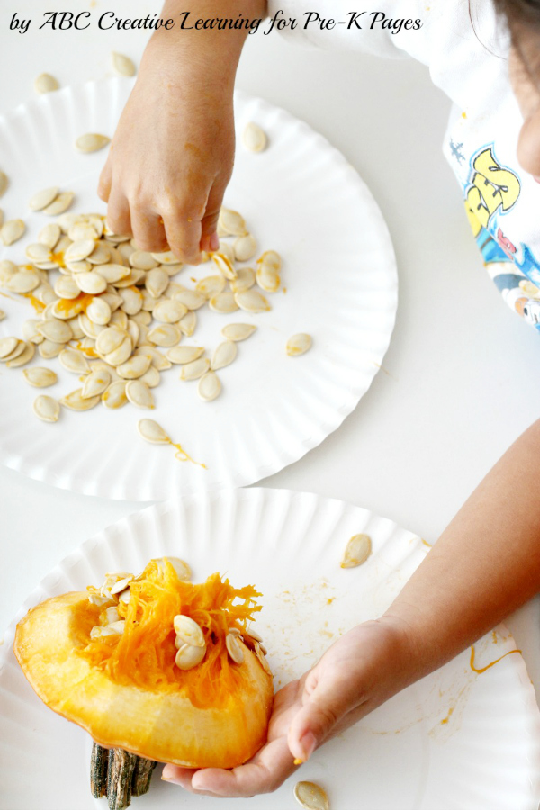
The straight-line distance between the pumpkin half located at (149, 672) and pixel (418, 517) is 21 cm.
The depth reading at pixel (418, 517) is 64 cm.
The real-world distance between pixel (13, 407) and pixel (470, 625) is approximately 31 cm.
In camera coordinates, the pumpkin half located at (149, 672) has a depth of 51 cm.
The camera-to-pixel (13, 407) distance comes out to 66 cm.
